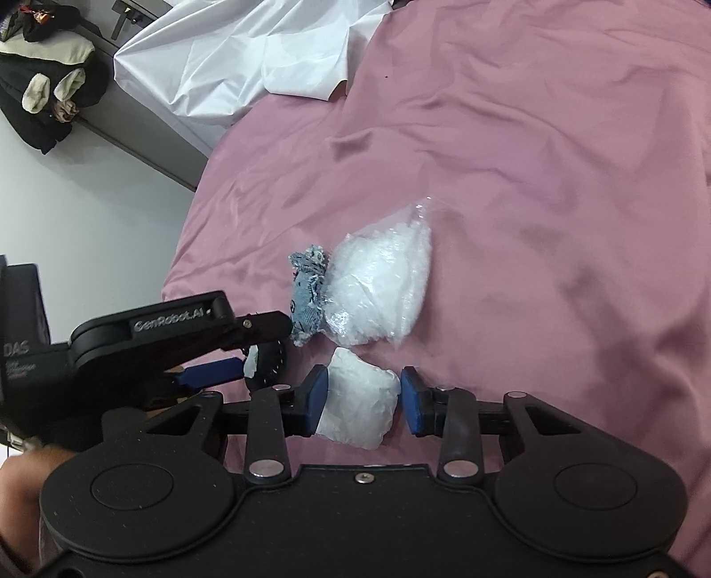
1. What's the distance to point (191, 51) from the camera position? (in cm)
around 51.1 cm
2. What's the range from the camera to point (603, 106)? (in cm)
around 12.9 cm
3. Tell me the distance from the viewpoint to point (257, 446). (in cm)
around 6.3 cm
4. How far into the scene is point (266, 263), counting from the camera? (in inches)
around 11.1 in
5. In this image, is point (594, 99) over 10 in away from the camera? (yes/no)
no
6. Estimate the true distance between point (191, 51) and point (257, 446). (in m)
around 0.806 m
